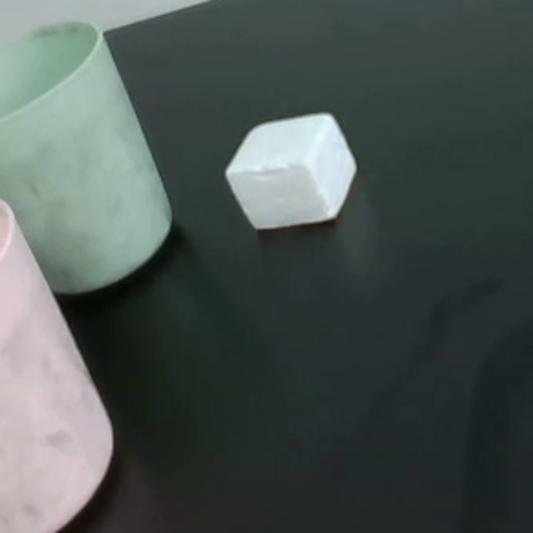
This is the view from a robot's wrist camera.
Query: Would the white cube make it through a 2 centimeters-wide passage?
Result: no
Query: How far is the white cube from where the picture was taken? (Unit: cm) A rough figure will do.
Result: around 38 centimeters
